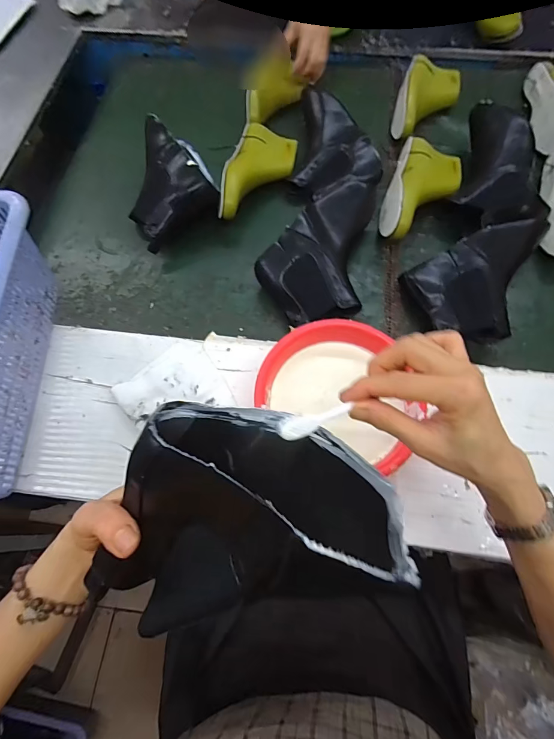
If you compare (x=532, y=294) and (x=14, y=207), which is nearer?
(x=14, y=207)

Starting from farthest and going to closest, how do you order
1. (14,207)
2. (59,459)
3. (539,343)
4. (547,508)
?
(539,343), (59,459), (14,207), (547,508)

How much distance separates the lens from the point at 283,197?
669 mm

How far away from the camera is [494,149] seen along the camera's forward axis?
24.17 inches

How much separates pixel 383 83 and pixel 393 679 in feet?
3.49

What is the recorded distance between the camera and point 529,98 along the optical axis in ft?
2.43

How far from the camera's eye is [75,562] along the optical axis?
0.985 feet

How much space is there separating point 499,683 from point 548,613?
17.07 inches

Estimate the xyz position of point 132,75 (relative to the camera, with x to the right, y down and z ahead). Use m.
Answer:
(-0.328, -0.669, 0.831)

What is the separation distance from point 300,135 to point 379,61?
31.4 centimetres

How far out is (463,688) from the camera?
42.1 cm

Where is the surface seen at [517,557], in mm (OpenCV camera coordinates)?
(195, 152, 295)

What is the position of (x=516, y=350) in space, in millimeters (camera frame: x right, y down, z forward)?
(356, -28, 543)

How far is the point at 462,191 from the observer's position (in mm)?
627

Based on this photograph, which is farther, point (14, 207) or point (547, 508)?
point (14, 207)

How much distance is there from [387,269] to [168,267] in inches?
14.78

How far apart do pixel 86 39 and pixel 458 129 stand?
33.38 inches

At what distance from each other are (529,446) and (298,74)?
77.0cm

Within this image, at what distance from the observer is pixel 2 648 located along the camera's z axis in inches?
10.98

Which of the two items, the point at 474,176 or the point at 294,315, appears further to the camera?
the point at 474,176

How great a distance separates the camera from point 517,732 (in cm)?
48.3

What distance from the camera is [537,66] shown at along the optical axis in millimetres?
736

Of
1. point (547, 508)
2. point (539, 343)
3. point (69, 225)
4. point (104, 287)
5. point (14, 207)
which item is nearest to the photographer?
point (547, 508)
